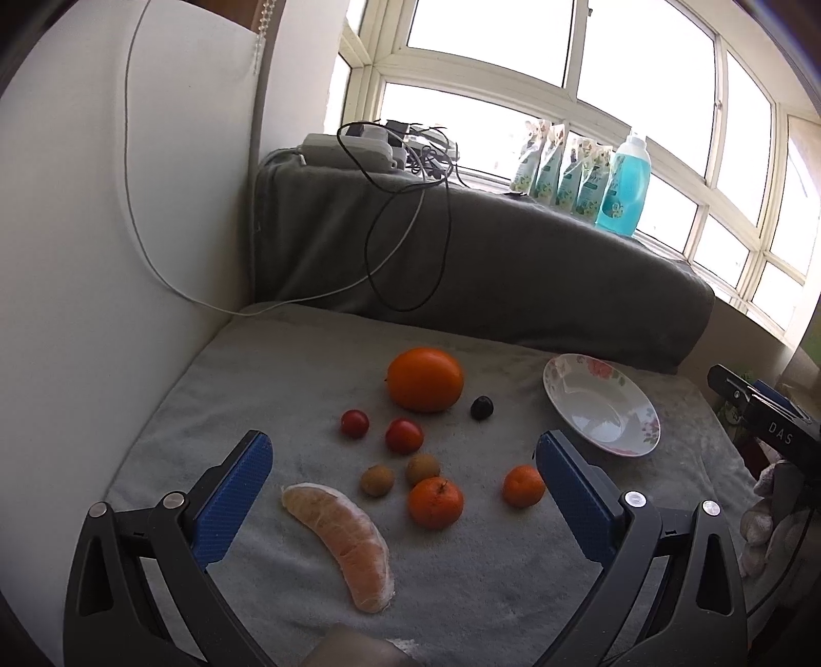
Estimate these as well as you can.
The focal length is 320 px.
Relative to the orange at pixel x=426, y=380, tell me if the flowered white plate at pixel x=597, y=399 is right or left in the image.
Right

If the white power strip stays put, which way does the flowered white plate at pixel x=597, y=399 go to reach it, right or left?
Left

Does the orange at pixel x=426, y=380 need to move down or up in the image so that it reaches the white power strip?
Up

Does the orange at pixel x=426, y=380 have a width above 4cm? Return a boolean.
True

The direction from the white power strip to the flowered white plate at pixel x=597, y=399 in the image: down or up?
Down

